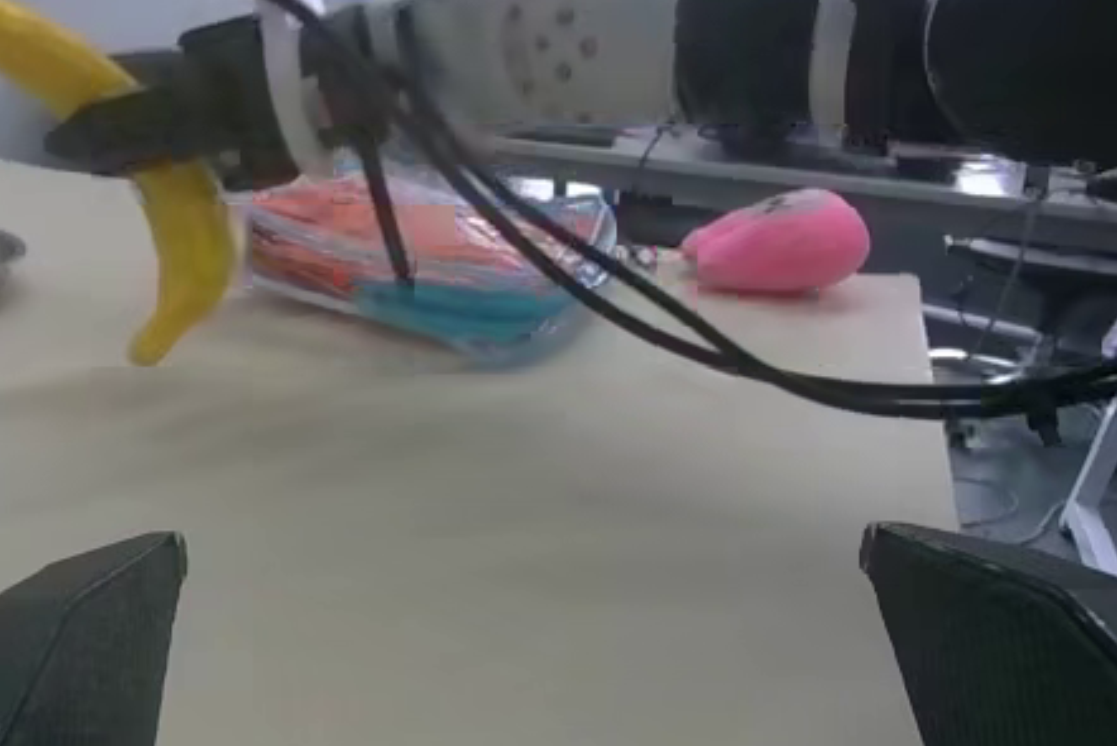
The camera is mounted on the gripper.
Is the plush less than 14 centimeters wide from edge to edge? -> Yep.
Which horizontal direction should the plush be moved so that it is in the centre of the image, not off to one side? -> Left.
